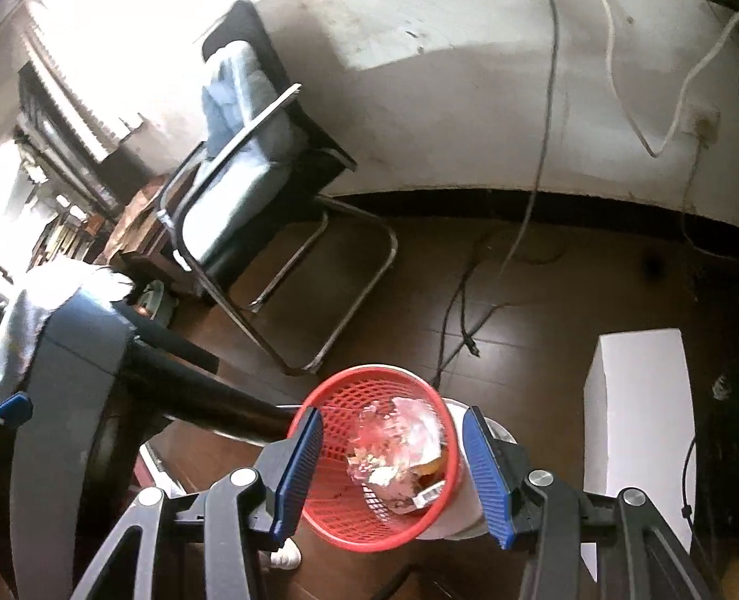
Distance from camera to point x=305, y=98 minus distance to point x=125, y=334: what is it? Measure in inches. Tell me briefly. The gap is 23.4 inches.
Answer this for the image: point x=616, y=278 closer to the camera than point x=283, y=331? Yep.
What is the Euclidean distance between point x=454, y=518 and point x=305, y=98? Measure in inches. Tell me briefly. I get 41.3 inches.
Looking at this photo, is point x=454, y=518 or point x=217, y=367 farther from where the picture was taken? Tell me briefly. It would be point x=217, y=367.
